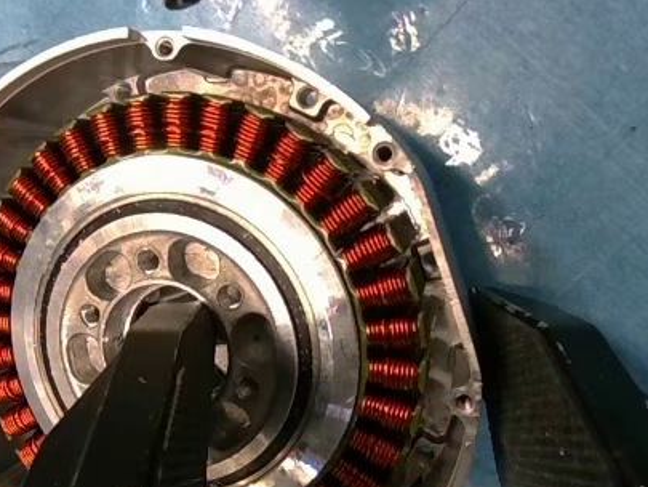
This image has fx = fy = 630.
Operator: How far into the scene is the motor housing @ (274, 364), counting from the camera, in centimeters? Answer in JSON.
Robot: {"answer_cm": 9.9}
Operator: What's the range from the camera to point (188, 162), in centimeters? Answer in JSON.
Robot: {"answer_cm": 9.9}
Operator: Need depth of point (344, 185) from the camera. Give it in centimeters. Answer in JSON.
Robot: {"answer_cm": 9.5}
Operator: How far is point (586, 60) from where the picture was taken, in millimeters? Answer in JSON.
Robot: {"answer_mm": 100}
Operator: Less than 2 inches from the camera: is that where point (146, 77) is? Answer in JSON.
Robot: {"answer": false}
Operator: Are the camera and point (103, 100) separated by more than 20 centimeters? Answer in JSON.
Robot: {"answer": false}
